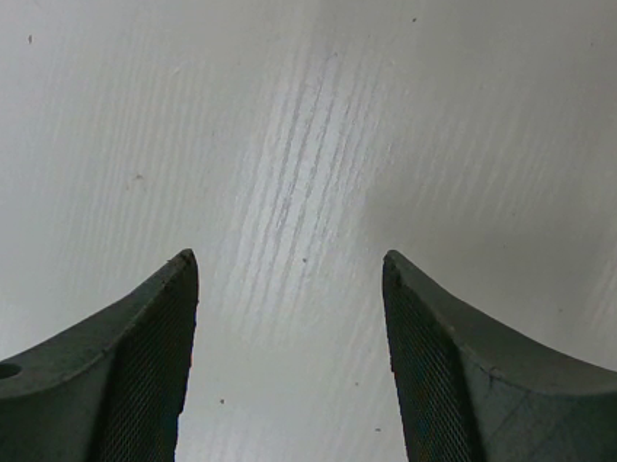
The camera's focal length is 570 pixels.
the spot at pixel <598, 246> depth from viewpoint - 0.175 m.
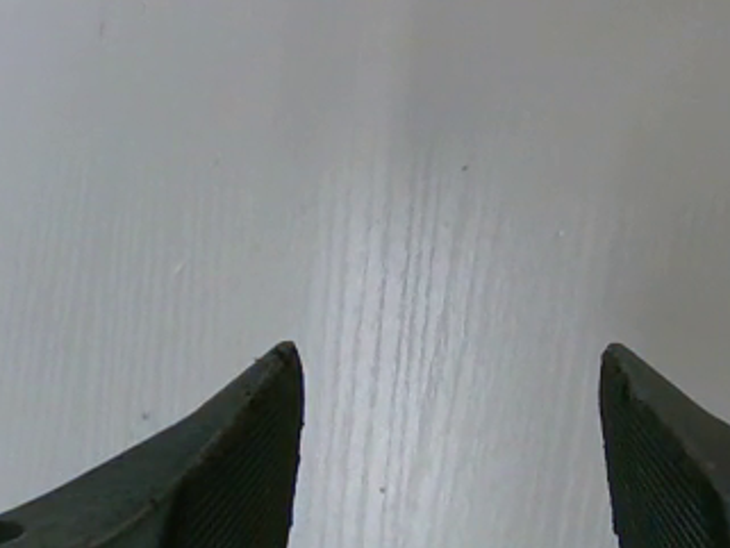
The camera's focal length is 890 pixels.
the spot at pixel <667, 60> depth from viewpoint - 0.216 m.
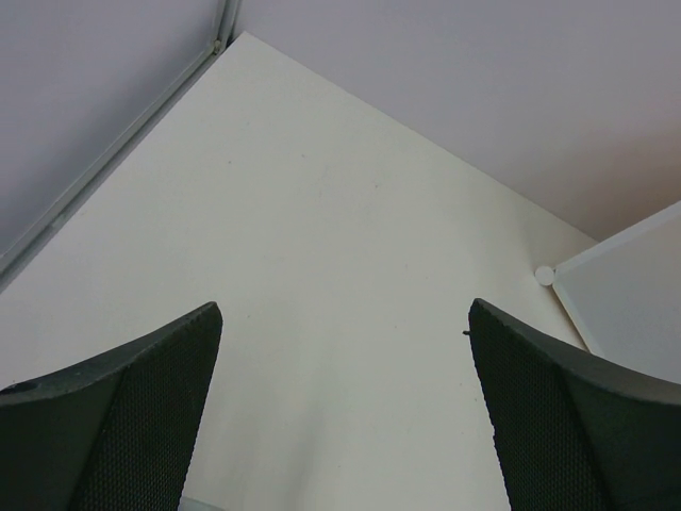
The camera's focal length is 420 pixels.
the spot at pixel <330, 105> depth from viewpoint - 0.751 m.
